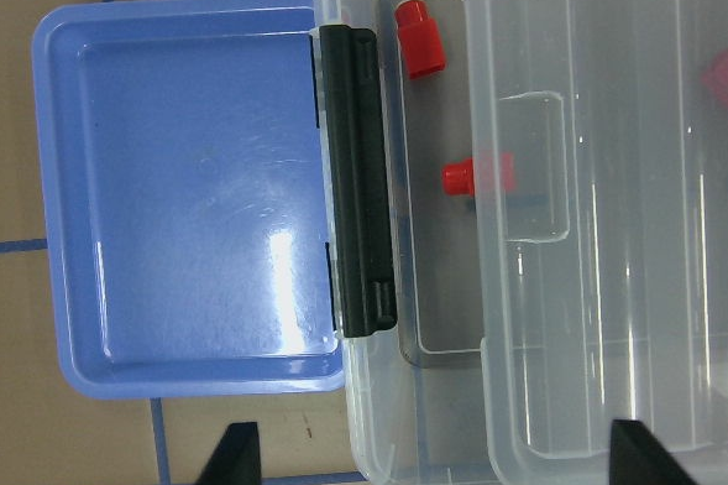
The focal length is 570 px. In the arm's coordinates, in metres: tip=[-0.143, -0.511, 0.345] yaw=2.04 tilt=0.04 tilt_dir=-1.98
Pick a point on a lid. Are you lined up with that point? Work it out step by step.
Lid: at (181, 154)
Spot straight below the gripper: (419, 258)
Error right in the image ≈ -0.209 m
Error up in the image ≈ 0.094 m
Image right, in the arm's axes = (cos(yaw), sin(yaw)) = (cos(2.04), sin(2.04)) = (-0.452, 0.892)
Image up, in the arm's axes = (-sin(yaw), cos(yaw)) = (-0.892, -0.452)
Move = error right × image right + error up × image up = -0.209 × (-0.452, 0.892) + 0.094 × (-0.892, -0.452) = (0.011, -0.229) m
Target = tip + move = (-0.143, -0.511) + (0.011, -0.229) = (-0.132, -0.740) m
Distance to move = √(0.011² + (-0.229)²) = 0.229 m
Lined up (within 0.02 m)? 0.229 ≥ 0.02, so no
